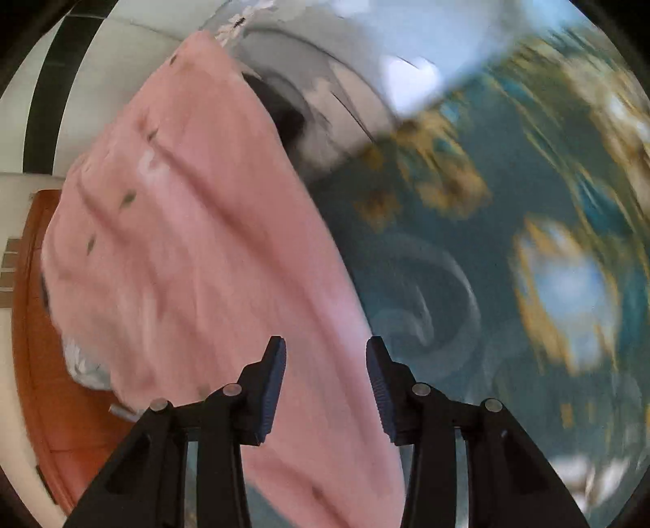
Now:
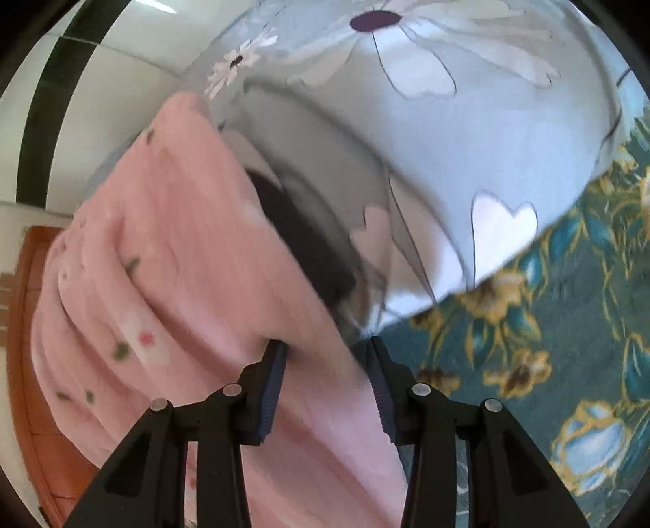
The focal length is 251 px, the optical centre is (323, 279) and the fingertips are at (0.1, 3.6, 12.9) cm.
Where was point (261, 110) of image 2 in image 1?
[256, 45]
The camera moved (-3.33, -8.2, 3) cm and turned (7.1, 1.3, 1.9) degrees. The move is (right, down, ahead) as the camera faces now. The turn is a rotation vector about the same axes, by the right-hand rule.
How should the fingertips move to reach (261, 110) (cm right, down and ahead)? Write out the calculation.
Match in image 1: (256, 45)
Lens distortion: too large to triangulate
Depth ≈ 14.6 cm
Right of the camera ≈ -4.5 cm
Down from the camera ≈ -12.1 cm
Offset = (right, down, depth) - fingertips = (-4.5, -12.1, 14.6) - (0.1, 3.6, 12.9) = (-4.6, -15.7, 1.7) cm
Would the fingertips close on that exact spot? no
